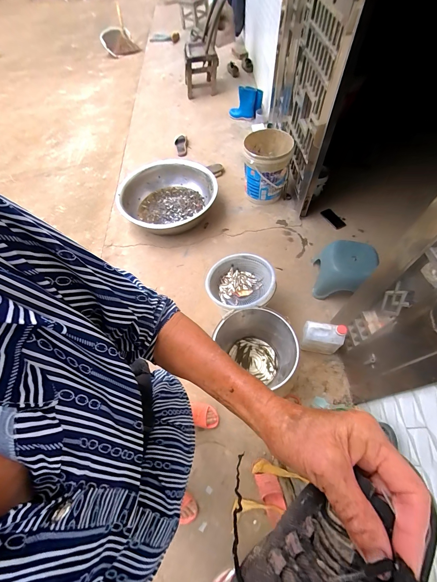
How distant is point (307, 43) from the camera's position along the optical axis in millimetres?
1138

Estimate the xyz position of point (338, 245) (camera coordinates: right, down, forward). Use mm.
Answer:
(602, -228, 1260)

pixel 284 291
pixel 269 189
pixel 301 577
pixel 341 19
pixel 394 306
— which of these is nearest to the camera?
pixel 301 577

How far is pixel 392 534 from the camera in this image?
0.491 feet

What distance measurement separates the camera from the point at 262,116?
1.989 m

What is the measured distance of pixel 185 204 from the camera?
66.06 inches

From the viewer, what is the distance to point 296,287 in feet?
4.567

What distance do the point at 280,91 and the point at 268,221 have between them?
877 mm

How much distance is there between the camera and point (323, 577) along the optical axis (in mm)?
156

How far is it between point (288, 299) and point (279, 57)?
4.955 ft

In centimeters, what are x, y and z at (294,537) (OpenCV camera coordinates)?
(5.5, 17.8, 18.2)

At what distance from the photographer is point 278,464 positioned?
96.2 cm

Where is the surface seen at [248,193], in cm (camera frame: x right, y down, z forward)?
(20.1, -64.4, 166.4)

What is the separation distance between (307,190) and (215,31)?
1403mm

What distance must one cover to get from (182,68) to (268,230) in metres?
1.686

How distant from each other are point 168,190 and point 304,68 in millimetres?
1004

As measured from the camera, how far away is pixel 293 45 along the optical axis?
1347 millimetres

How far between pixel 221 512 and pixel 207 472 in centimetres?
13.2

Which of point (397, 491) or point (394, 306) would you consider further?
point (394, 306)

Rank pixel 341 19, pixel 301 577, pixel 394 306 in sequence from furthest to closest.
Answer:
1. pixel 341 19
2. pixel 394 306
3. pixel 301 577

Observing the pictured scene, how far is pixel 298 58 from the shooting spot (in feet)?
4.326

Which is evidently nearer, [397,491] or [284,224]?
[397,491]

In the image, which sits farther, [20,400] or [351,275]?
[351,275]
